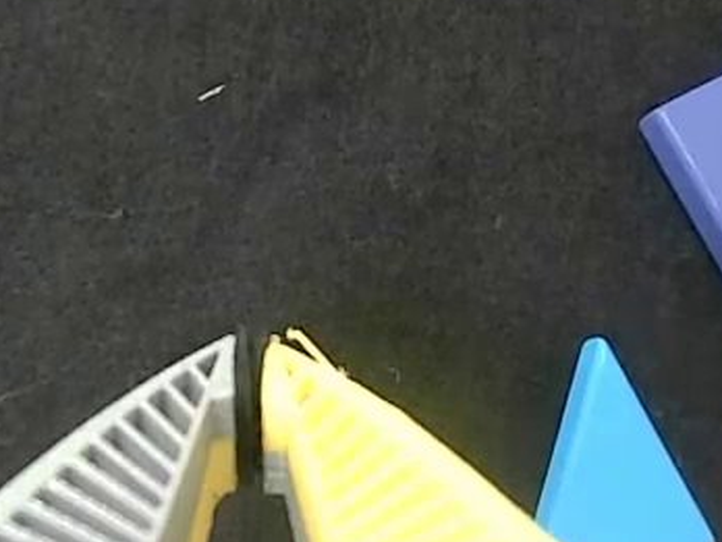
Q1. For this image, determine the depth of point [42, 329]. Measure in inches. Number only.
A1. 5.8

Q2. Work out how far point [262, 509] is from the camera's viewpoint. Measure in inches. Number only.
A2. 5.8

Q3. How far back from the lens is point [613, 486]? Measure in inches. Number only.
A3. 5.6

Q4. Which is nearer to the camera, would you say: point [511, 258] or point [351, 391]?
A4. point [351, 391]

